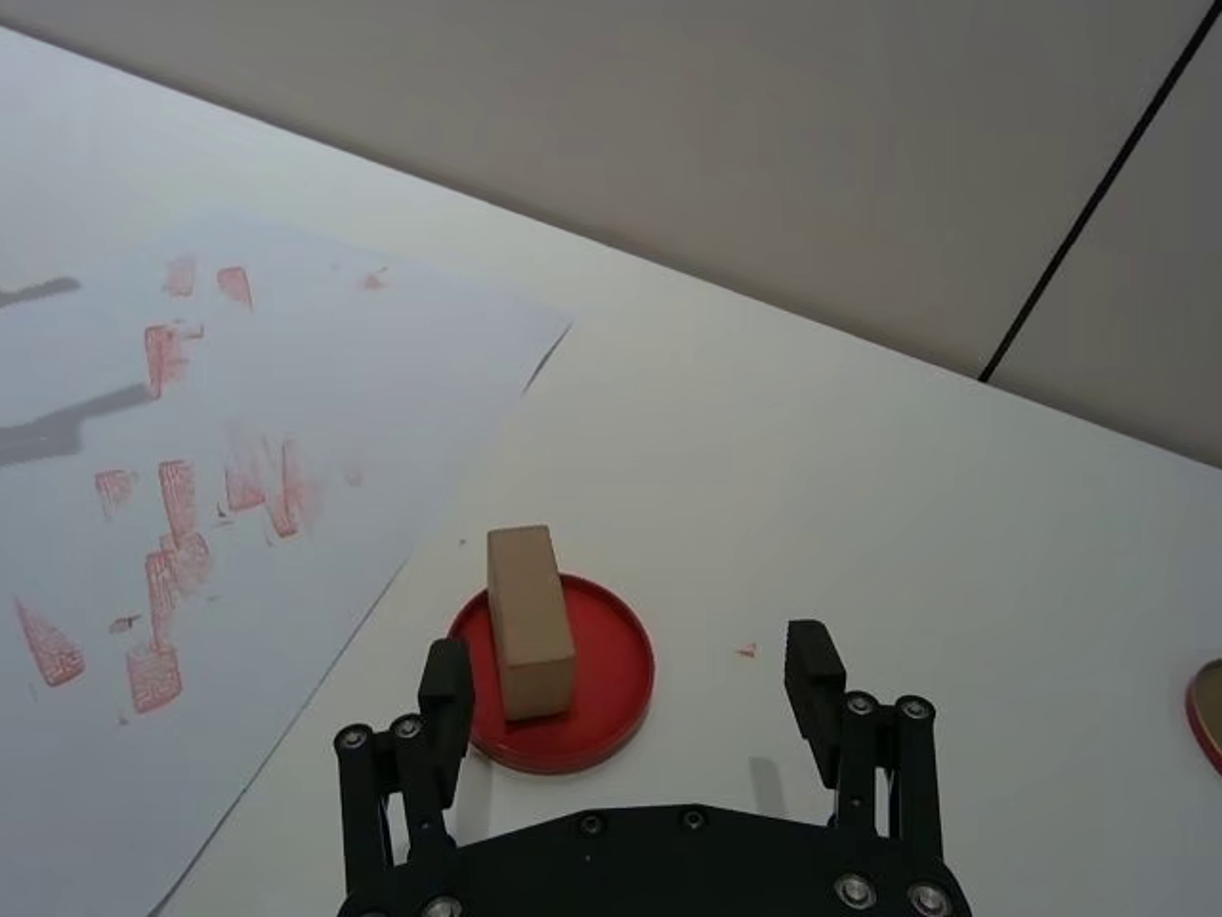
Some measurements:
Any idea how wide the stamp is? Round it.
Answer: 2 centimeters
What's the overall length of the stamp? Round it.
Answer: 6 centimeters
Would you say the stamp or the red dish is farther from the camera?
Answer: the red dish
